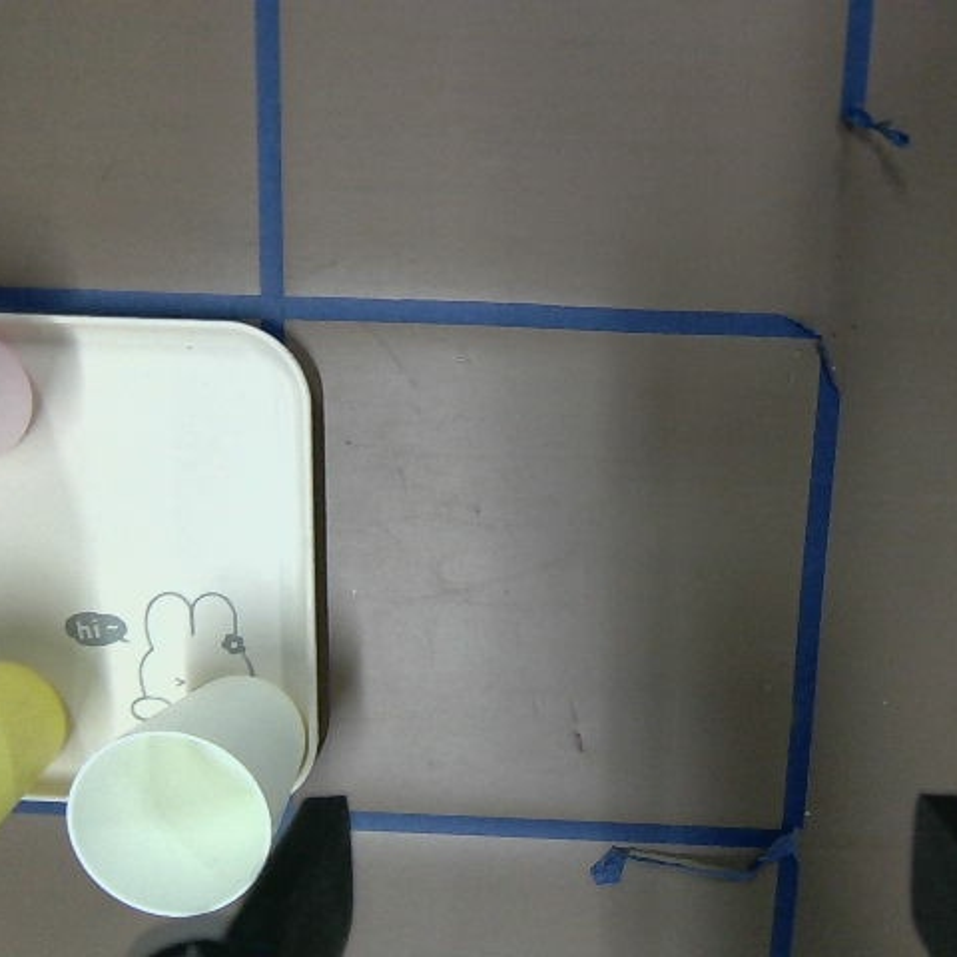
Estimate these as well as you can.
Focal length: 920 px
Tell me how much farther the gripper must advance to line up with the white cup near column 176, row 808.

22.8 centimeters forward.

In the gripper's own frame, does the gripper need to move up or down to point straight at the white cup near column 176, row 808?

It's down.

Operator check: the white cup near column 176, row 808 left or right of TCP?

Going by the photo, left.

